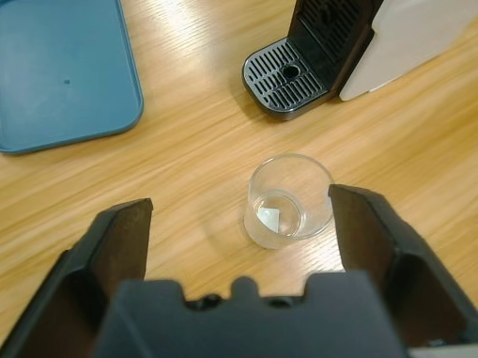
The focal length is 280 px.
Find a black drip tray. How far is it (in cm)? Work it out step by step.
Pixel: (279, 78)
Edge pixels: (259, 51), (302, 109)
Size in pixels = sqrt((302 - 259)**2 + (109 - 51)**2) = 72 px
Actual size ~ 8.4 cm
Depth = focal length * actual size / size in pixels = 280 * 8.4 / 72 = 32.7 cm
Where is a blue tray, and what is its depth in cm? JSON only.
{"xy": [59, 85], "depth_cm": 31.6}
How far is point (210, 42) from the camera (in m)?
0.342
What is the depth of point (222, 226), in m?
0.292
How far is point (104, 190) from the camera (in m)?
0.293
